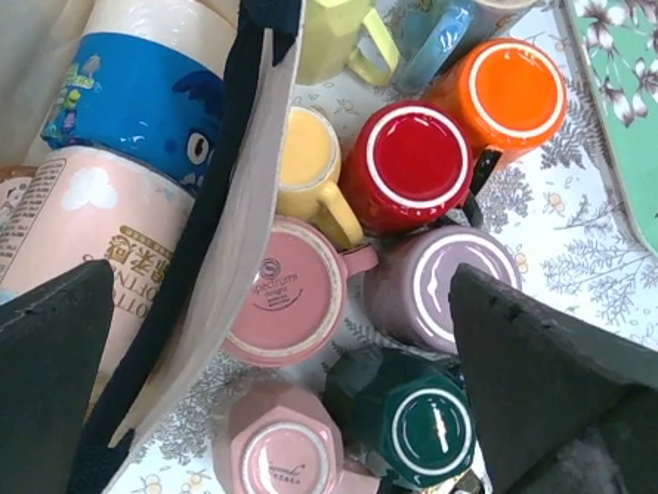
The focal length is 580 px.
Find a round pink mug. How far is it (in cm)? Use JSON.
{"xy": [283, 292], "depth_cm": 32.5}
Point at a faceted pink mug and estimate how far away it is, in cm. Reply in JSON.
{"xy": [283, 459], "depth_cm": 31.1}
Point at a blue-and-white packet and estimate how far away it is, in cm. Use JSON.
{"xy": [155, 76], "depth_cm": 34.4}
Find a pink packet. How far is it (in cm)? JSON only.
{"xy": [92, 241], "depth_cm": 29.3}
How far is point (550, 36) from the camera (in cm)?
50.9
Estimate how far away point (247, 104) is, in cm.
26.4
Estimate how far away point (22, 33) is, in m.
0.359
